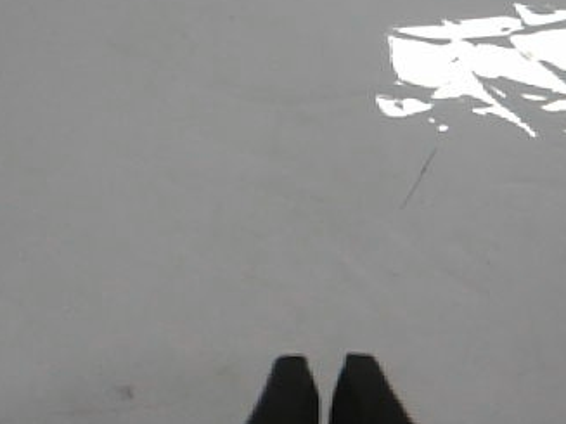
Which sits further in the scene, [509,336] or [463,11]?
[463,11]

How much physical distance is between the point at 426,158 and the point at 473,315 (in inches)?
1.58

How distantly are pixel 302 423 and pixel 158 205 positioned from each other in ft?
0.40

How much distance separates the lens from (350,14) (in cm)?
22.3

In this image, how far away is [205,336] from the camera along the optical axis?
7.75 inches

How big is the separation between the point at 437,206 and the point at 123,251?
0.07m

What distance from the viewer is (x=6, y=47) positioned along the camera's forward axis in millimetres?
226

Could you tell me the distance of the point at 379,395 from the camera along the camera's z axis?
10.2cm

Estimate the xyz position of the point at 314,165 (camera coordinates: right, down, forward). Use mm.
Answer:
(8, -11, 208)

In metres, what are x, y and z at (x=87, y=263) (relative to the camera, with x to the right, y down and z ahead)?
(-0.046, 0.012, 0.205)

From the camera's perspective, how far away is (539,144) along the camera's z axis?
0.20 meters

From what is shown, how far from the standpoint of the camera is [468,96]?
0.21 metres

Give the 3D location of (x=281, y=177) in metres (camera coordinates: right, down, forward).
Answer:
(0.000, -0.008, 0.208)

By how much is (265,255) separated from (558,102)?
0.08 m

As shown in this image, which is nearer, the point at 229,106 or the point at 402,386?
the point at 402,386

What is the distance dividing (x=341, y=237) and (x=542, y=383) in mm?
55

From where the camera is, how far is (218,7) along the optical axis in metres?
0.23

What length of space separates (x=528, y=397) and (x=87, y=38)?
0.461 feet

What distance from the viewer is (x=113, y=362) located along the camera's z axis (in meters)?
0.20

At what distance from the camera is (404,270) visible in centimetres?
19.7

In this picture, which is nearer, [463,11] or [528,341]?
[528,341]
